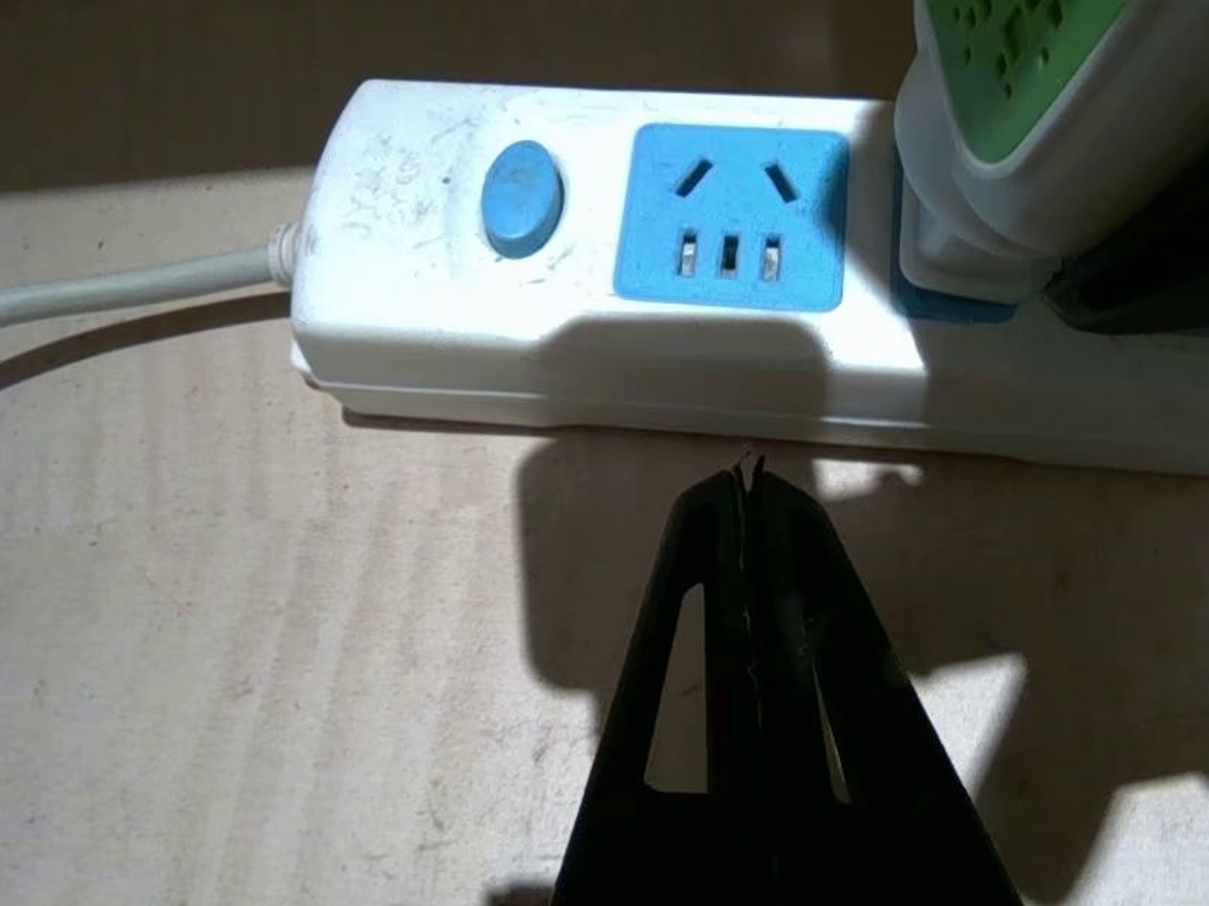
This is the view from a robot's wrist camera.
Question: Looking at the picture, what's the actual width of the blue button? Report lengths in mm.
Answer: 13 mm

Question: depth from camera for the power strip
Report lengths in mm.
Answer: 141 mm

Question: How long is the blue button in actual size? Report lengths in mm.
Answer: 18 mm

Question: depth from camera for the blue button
Report lengths in mm.
Answer: 140 mm

